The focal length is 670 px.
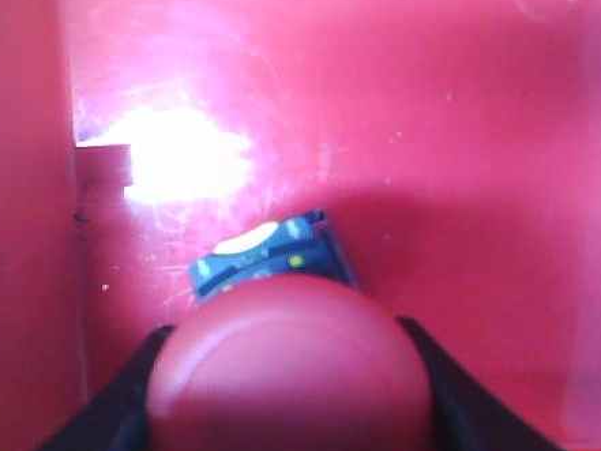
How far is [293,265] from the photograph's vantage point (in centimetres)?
12.1

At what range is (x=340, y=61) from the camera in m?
0.15

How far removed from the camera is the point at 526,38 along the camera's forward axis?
15.3 centimetres

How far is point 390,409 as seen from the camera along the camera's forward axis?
8.5 centimetres

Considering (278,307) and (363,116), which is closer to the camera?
(278,307)

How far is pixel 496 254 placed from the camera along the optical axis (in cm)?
16.0

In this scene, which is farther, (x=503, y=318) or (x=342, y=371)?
(x=503, y=318)

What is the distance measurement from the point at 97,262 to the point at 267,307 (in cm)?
8.6

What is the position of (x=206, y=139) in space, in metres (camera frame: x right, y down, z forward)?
(-0.022, -0.020, 0.157)

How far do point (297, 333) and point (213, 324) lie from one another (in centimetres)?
1.1

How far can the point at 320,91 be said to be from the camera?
6.11 inches

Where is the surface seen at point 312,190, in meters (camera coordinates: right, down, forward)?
(0.003, -0.008, 0.158)

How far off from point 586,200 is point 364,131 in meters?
0.05

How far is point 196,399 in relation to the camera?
0.275 feet

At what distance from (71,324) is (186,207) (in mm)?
37

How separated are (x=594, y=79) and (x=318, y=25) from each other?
6.4 cm

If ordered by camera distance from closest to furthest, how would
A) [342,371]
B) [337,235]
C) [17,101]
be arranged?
1. [342,371]
2. [17,101]
3. [337,235]

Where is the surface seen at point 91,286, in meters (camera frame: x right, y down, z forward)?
(-0.050, 0.015, 0.161)

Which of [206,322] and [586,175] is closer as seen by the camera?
[206,322]

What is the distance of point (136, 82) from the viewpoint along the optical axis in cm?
15.5

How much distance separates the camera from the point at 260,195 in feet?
0.52

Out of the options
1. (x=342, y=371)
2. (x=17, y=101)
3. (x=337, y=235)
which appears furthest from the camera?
(x=337, y=235)

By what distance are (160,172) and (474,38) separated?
0.08m
